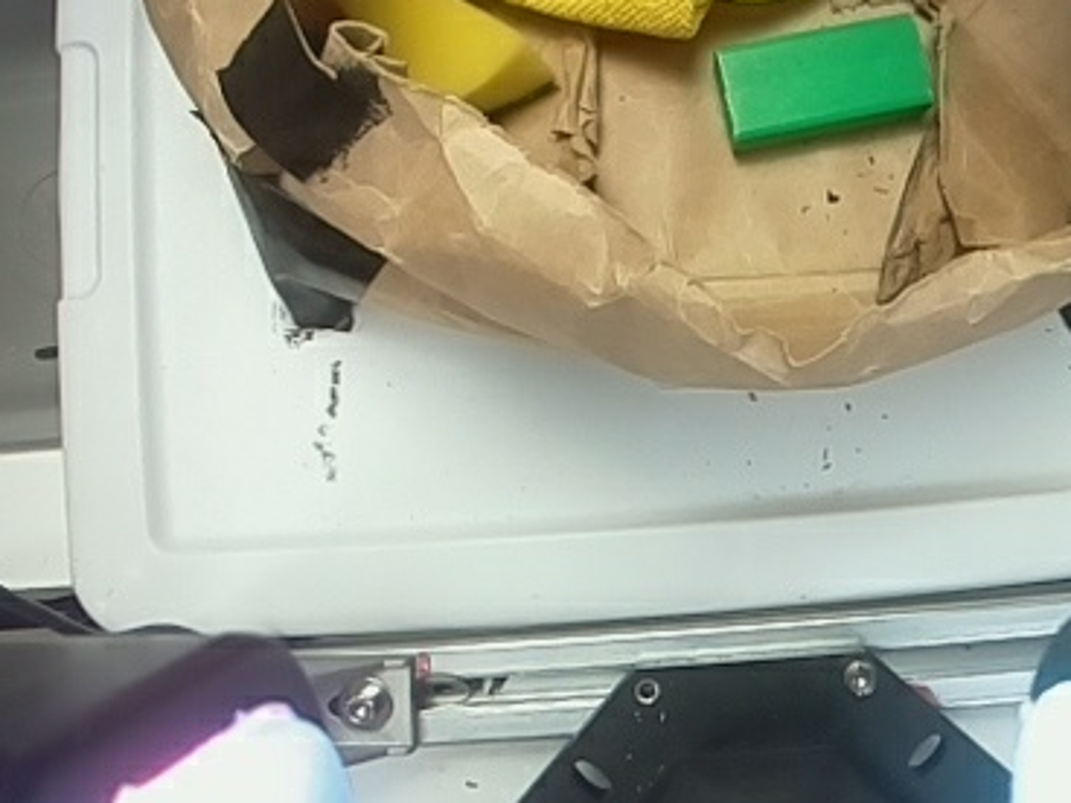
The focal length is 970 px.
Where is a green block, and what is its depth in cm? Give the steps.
Position in the image: (825, 82)
Opposite edges: (727, 100), (930, 62)
Size in pixels = sqrt((930 - 727)^2 + (100 - 62)^2) = 207 px
Actual size: about 6.3 cm
Depth = focal length * actual size / size in pixels = 970 * 6.3 / 207 = 29.5 cm
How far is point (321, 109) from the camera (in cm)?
19.0
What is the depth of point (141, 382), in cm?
29.7
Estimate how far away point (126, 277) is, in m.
0.300
